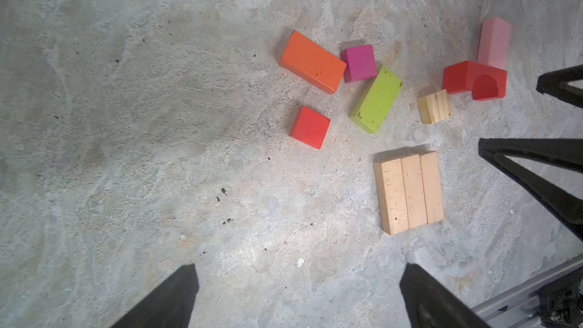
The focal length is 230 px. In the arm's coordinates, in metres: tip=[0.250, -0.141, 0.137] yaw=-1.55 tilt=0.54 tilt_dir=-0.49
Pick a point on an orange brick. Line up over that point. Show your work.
Orange brick: pixel (308, 60)
Going straight down, the gripper lands at: (258, 202)
Error right in the picture ≈ 0.044 m
Error up in the picture ≈ 0.125 m
Picture right, in the arm's axes = (cos(yaw), sin(yaw)) = (cos(-1.55), sin(-1.55)) = (0.021, -1.000)
Picture up, in the arm's axes = (-sin(yaw), cos(yaw)) = (1.000, 0.021)
Move = error right × picture right + error up × picture up = 0.044 × (0.021, -1.000) + 0.125 × (1.000, 0.021) = (0.126, -0.041) m
Target = tip + move = (0.250, -0.141) + (0.126, -0.041) = (0.376, -0.182) m
Length of the move = √(0.126² + (-0.041)²) = 0.133 m
Lined up before moving (within 0.02 m)? 0.133 ≥ 0.02, so no
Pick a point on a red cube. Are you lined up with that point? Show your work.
Red cube: pixel (312, 124)
Going straight down, the gripper lands at: (258, 202)
Error right in the picture ≈ 0.048 m
Error up in the picture ≈ 0.069 m
Picture right, in the arm's axes = (cos(yaw), sin(yaw)) = (cos(-1.55), sin(-1.55)) = (0.021, -1.000)
Picture up, in the arm's axes = (-sin(yaw), cos(yaw)) = (1.000, 0.021)
Move = error right × picture right + error up × picture up = 0.048 × (0.021, -1.000) + 0.069 × (1.000, 0.021) = (0.070, -0.047) m
Target = tip + move = (0.250, -0.141) + (0.070, -0.047) = (0.320, -0.188) m
Length of the move = √(0.070² + (-0.047)²) = 0.084 m
Lined up (within 0.02 m)? 0.084 ≥ 0.02, so no
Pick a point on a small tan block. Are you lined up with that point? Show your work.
Small tan block: pixel (432, 104)
Going straight down, the gripper lands at: (258, 202)
Error right in the picture ≈ 0.191 m
Error up in the picture ≈ 0.093 m
Picture right, in the arm's axes = (cos(yaw), sin(yaw)) = (cos(-1.55), sin(-1.55)) = (0.021, -1.000)
Picture up, in the arm's axes = (-sin(yaw), cos(yaw)) = (1.000, 0.021)
Move = error right × picture right + error up × picture up = 0.191 × (0.021, -1.000) + 0.093 × (1.000, 0.021) = (0.097, -0.189) m
Target = tip + move = (0.250, -0.141) + (0.097, -0.189) = (0.347, -0.330) m
Length of the move = √(0.097² + (-0.189)²) = 0.212 m
Lined up (within 0.02 m)? 0.212 ≥ 0.02, so no
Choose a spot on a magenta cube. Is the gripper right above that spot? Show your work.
Magenta cube: pixel (357, 57)
Going straight down, the gripper lands at: (258, 202)
Error right in the picture ≈ 0.096 m
Error up in the picture ≈ 0.132 m
Picture right, in the arm's axes = (cos(yaw), sin(yaw)) = (cos(-1.55), sin(-1.55)) = (0.021, -1.000)
Picture up, in the arm's axes = (-sin(yaw), cos(yaw)) = (1.000, 0.021)
Move = error right × picture right + error up × picture up = 0.096 × (0.021, -1.000) + 0.132 × (1.000, 0.021) = (0.134, -0.093) m
Target = tip + move = (0.250, -0.141) + (0.134, -0.093) = (0.384, -0.234) m
Length of the move = √(0.134² + (-0.093)²) = 0.163 m
Lined up (within 0.02 m)? 0.163 ≥ 0.02, so no
